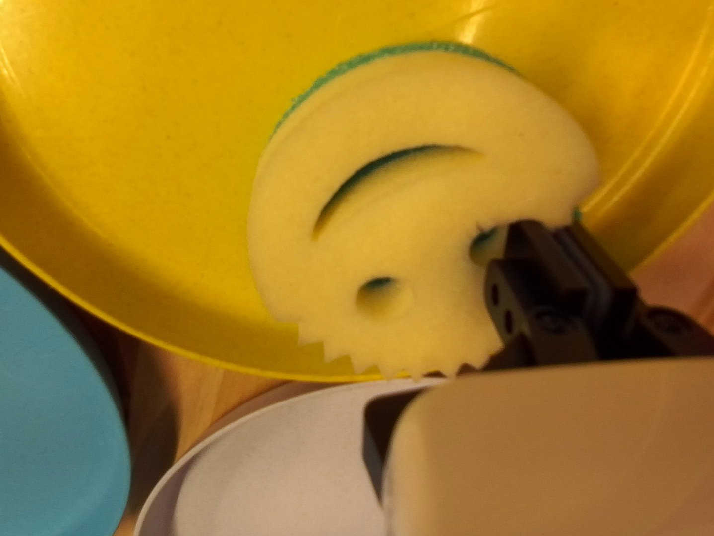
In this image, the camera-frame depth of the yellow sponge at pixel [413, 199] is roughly 143 mm.
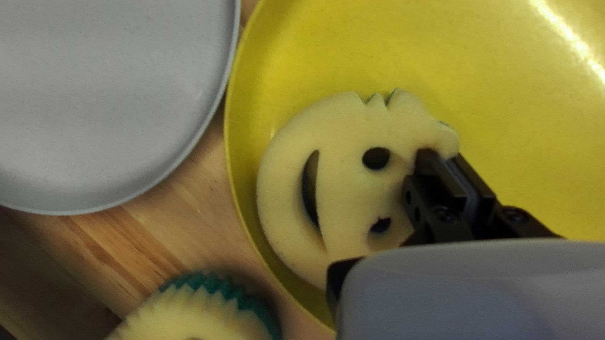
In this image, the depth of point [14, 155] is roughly 222 mm.
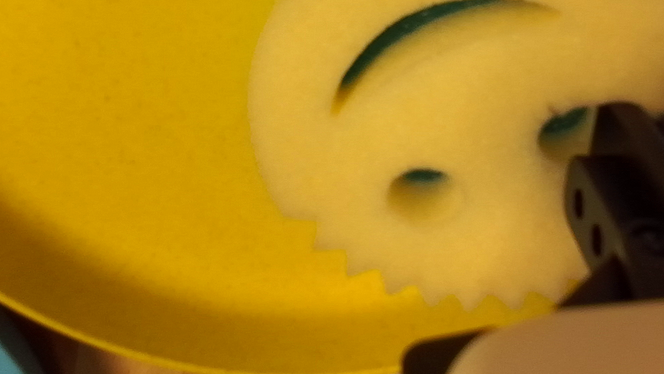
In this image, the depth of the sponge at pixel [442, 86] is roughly 146 mm.
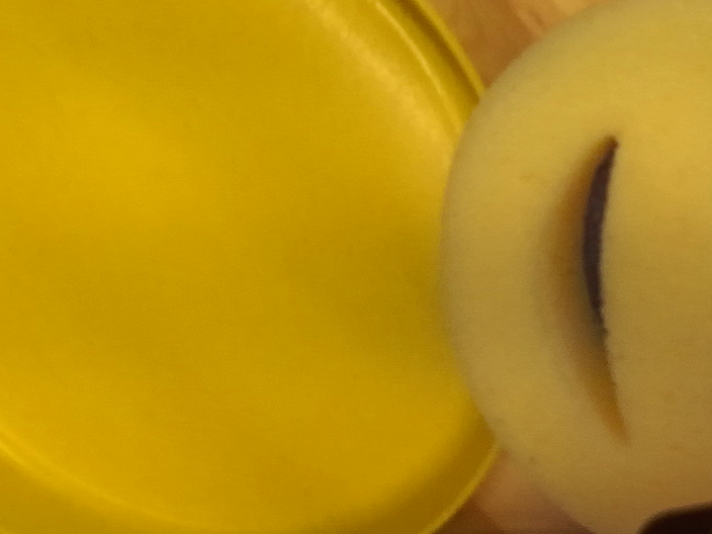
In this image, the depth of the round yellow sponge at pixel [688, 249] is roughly 155 mm.
